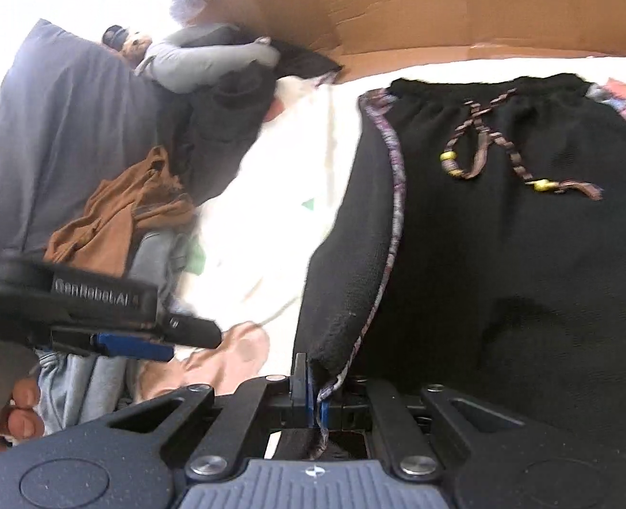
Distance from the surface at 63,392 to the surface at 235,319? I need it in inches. ~10.9 in
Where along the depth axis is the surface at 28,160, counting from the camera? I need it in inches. ~18.6 in
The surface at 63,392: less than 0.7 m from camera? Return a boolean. true
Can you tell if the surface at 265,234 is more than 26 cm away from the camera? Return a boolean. true
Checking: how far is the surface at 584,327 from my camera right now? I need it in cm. ~22.0 cm
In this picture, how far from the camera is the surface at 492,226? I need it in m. ~0.307 m
